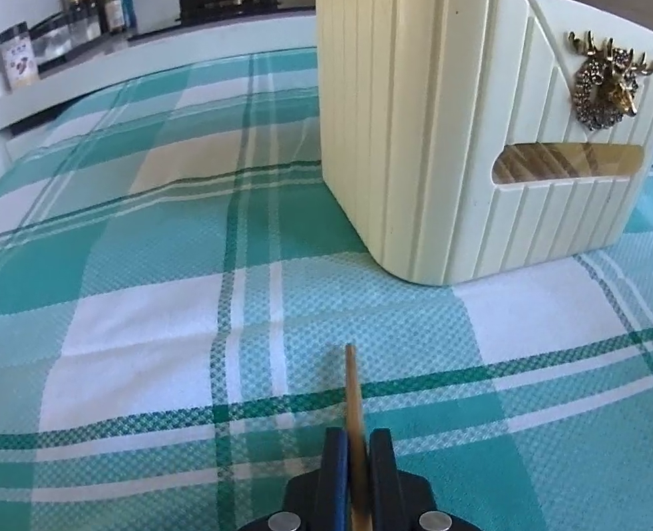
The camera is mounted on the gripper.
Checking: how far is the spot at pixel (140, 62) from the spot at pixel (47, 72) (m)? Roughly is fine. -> 0.21 m
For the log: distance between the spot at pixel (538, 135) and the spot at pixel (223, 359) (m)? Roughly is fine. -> 0.14 m
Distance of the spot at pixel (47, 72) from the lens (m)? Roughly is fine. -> 0.53 m
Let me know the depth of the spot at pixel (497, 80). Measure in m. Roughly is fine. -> 0.11 m
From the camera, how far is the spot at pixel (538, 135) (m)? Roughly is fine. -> 0.13 m
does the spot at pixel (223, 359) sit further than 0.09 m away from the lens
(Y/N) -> Y
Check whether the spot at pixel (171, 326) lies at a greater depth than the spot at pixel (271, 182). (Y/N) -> N
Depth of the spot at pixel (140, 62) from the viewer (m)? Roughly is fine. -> 0.50 m
